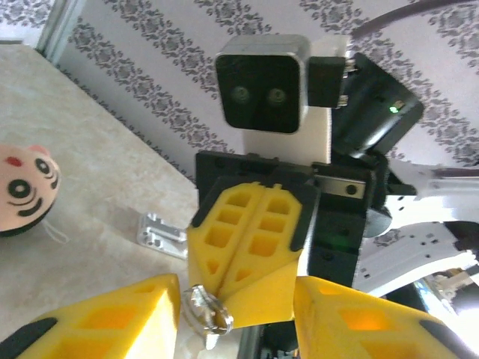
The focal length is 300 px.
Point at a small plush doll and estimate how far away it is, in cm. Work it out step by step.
Position in the image: (28, 172)
Endpoints: (29, 147), (29, 228)
Span in pixels = 228 - 147 = 81 px
Physical span ≈ 9.6 cm
Distance from the camera = focal length * physical span / span in pixels = 300 * 9.6 / 81 = 35.6 cm
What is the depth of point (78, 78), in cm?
74.6
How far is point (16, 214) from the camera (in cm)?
30.9
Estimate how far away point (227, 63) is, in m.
0.136
